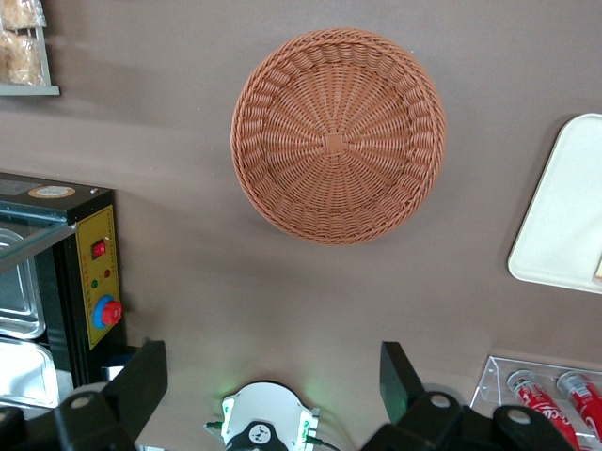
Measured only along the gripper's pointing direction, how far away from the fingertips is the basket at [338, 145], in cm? approximately 40.1 cm
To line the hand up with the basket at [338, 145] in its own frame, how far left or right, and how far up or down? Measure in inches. 2.6 in right, 4.5 in up
